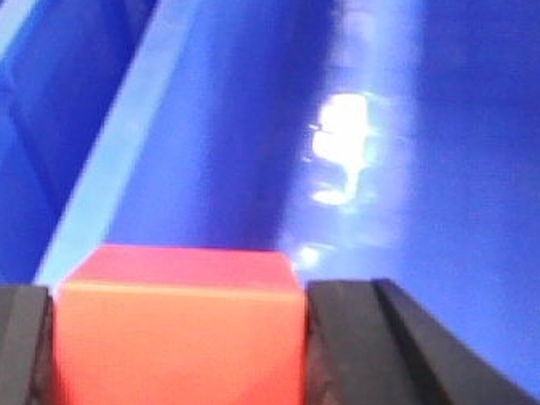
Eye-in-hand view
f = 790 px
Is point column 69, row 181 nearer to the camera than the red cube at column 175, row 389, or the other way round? The closer one is the red cube at column 175, row 389.
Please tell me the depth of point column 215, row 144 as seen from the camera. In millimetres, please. About 393 millimetres.
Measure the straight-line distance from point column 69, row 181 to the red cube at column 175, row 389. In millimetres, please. Close to 360 millimetres.
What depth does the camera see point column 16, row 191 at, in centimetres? Somewhere near 38.2 centimetres.
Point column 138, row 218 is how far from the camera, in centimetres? The depth is 28.9 centimetres.
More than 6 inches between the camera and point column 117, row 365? No.
